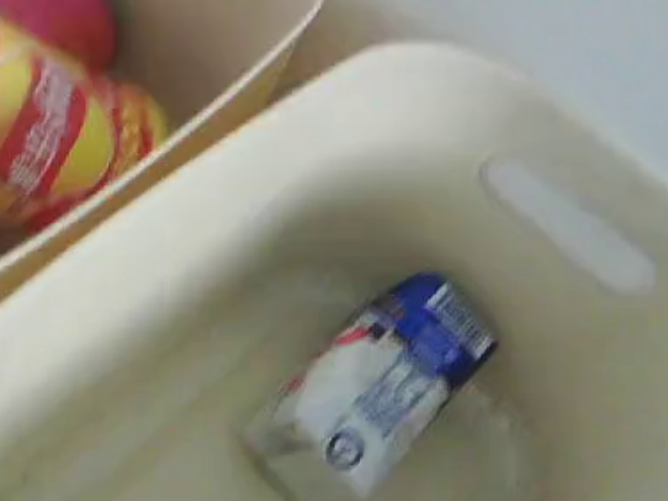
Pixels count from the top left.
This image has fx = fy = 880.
Length of the carton? (in m) Return JSON. Answer: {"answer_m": 0.108}
Determine whether the carton is wider than 0.021 metres. Return JSON. Answer: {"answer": true}
What is the depth value of the carton? (in m) Return JSON. Answer: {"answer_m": 0.327}
